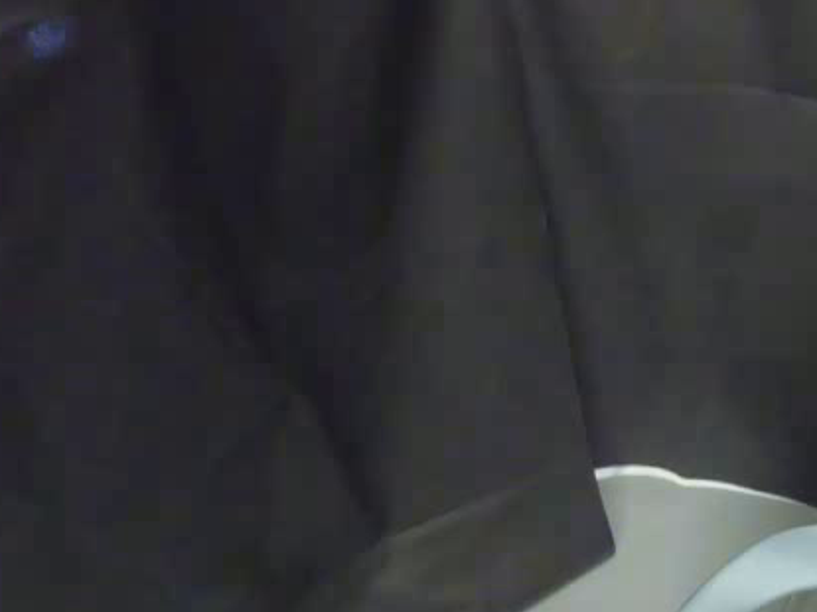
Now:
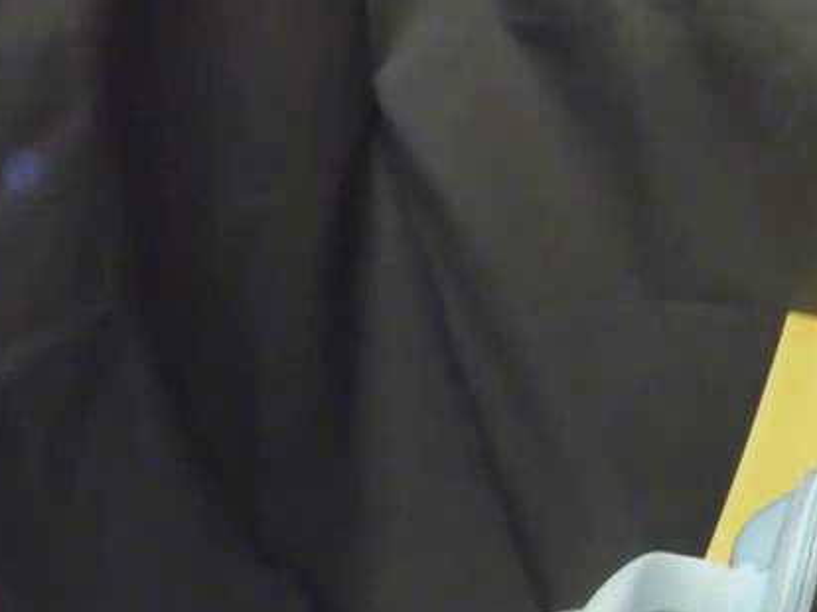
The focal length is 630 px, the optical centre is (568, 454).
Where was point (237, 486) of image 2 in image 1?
[238, 261]
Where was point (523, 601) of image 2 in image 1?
[577, 444]
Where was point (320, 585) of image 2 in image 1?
[334, 409]
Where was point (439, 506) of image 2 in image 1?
[490, 322]
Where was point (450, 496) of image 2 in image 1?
[506, 311]
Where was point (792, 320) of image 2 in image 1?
out of view
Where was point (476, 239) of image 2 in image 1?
out of view
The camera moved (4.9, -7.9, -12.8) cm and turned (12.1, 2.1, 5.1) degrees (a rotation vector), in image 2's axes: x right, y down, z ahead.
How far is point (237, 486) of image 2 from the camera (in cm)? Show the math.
Match in image 1: (238, 261)
Lens distortion: too large to triangulate
Depth ≈ 50.3 cm
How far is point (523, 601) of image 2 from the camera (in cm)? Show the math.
Match in image 1: (577, 444)
Lens distortion: too large to triangulate
Depth ≈ 91.4 cm
